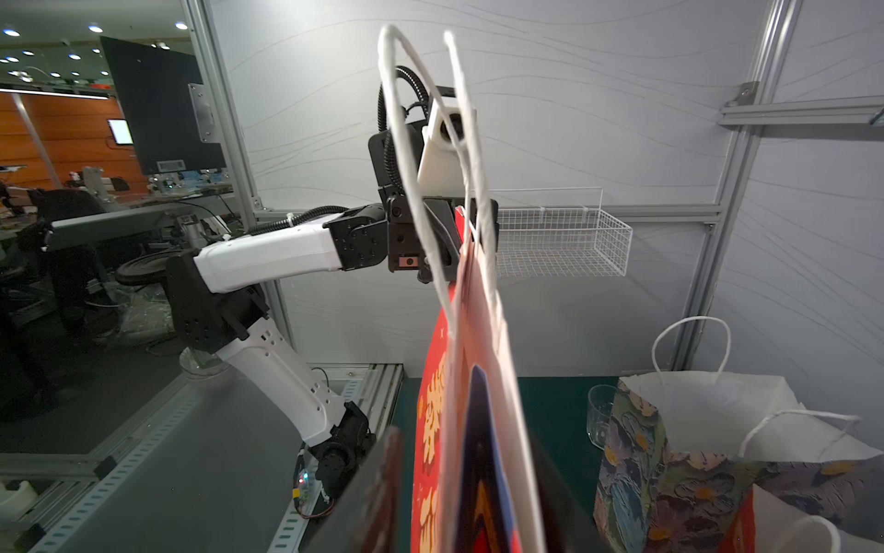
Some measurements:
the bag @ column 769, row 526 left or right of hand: right
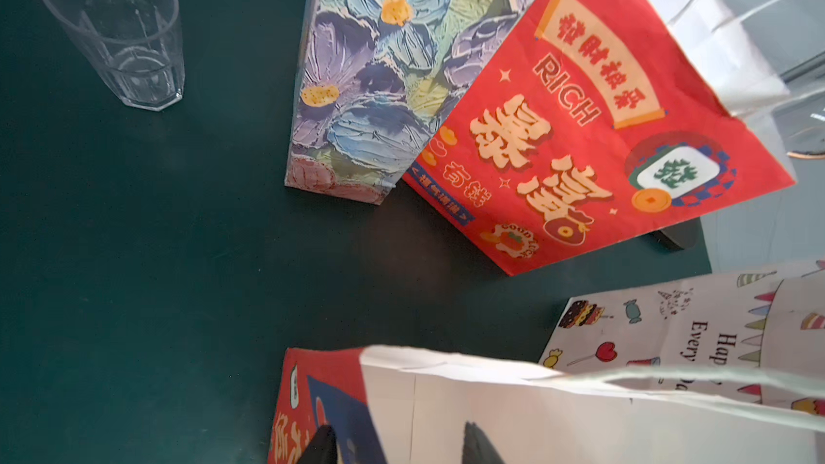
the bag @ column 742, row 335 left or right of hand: right
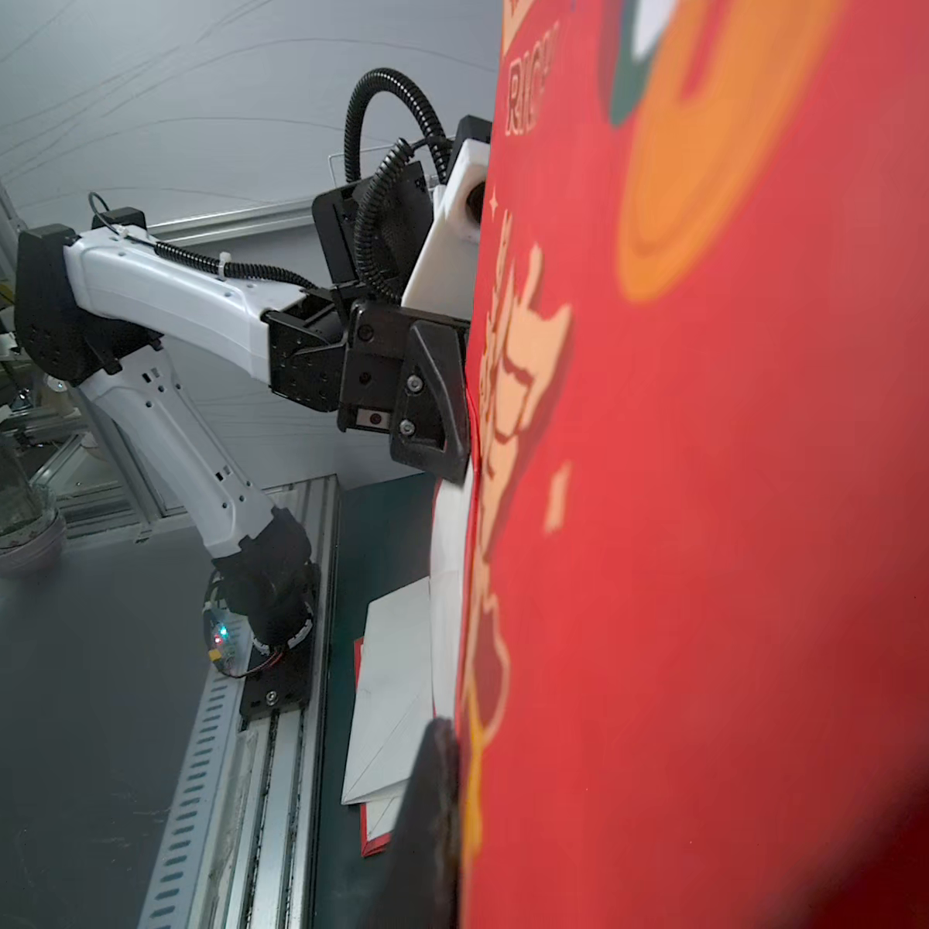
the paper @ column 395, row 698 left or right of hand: left
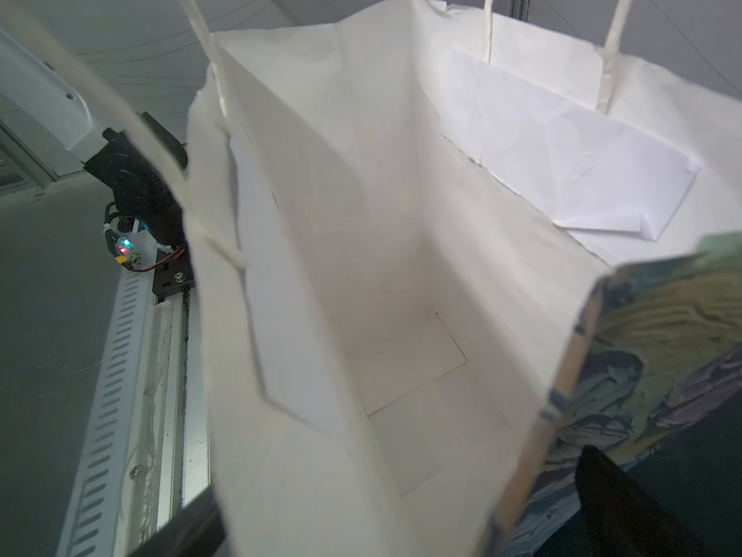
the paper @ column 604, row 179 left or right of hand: right
